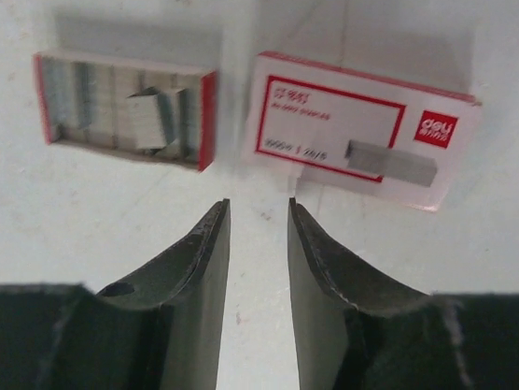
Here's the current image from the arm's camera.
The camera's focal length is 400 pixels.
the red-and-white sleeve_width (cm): 3.7
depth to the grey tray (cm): 15.1
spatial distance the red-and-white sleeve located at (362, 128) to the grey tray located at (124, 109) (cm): 8.7
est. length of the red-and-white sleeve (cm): 6.7
